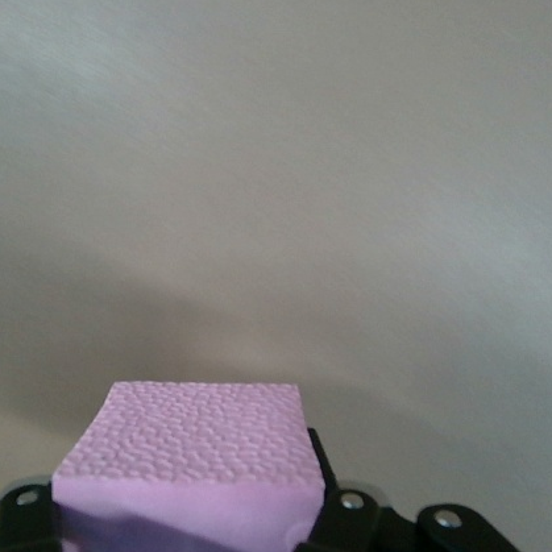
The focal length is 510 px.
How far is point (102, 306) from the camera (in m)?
0.232
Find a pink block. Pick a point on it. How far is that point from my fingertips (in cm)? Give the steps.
Where the fingertips would meet: pixel (202, 467), depth: about 16.4 cm
Pink block: pixel (182, 467), depth: about 12.0 cm
Forward = object depth - fingertip depth = 12.0 - 16.4 = -4.4 cm
Right of the fingertips: about -0.2 cm
Down from the fingertips: about -1.7 cm
Straight-line distance = sqrt(forward^2 + right^2 + down^2) = sqrt((-4.4)^2 + (-0.2)^2 + (-1.7)^2) = 4.7 cm
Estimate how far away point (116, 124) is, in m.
0.218
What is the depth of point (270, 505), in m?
0.115
